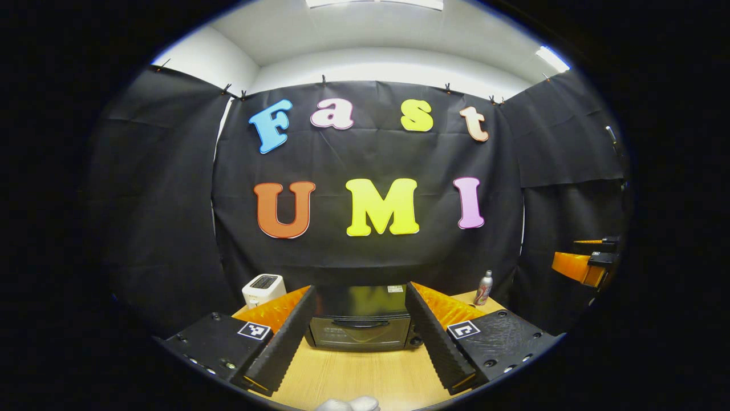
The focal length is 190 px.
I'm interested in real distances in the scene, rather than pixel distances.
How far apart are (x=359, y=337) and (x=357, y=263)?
0.427 m

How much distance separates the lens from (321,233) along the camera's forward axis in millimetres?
758

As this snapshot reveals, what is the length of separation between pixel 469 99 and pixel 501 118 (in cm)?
25.0

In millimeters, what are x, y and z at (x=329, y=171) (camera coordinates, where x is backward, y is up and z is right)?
(-777, 196, -152)

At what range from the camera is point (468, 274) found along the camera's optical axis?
79.0 centimetres

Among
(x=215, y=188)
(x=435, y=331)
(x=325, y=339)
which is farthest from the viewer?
(x=215, y=188)

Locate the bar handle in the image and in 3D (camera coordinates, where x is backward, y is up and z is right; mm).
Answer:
(357, 323), at (-334, -286, -15)

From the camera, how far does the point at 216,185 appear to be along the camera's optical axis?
698mm

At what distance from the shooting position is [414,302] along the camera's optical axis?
11.7 centimetres

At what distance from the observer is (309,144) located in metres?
0.772

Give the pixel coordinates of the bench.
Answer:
[365,376]

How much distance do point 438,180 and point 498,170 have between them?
1.285 feet

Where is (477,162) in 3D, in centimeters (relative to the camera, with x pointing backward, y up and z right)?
(-80.6, 28.8, 60.6)

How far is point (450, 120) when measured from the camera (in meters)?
0.821

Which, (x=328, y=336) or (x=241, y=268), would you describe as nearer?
(x=328, y=336)

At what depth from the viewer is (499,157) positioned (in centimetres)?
78.3

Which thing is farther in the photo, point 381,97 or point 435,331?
point 381,97

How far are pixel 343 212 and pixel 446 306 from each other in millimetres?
696

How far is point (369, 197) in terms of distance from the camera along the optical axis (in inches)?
30.93
